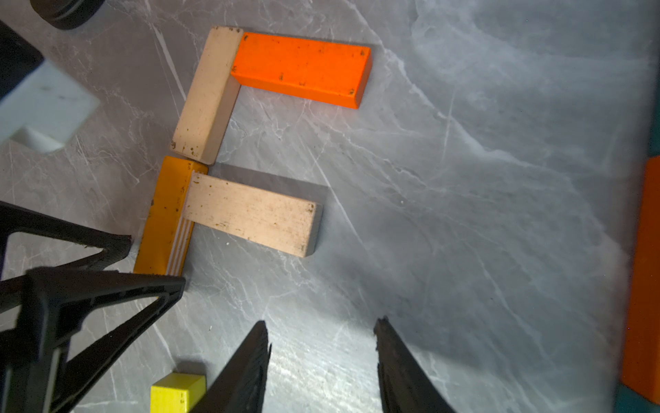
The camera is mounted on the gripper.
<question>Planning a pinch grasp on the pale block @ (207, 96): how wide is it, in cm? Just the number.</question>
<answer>3.2</answer>
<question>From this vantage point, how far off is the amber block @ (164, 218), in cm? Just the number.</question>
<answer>15.6</answer>
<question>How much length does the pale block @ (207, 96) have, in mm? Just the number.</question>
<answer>88</answer>
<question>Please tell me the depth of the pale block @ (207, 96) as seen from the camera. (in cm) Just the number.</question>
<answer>15.8</answer>
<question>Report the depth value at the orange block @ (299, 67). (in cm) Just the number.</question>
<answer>14.0</answer>
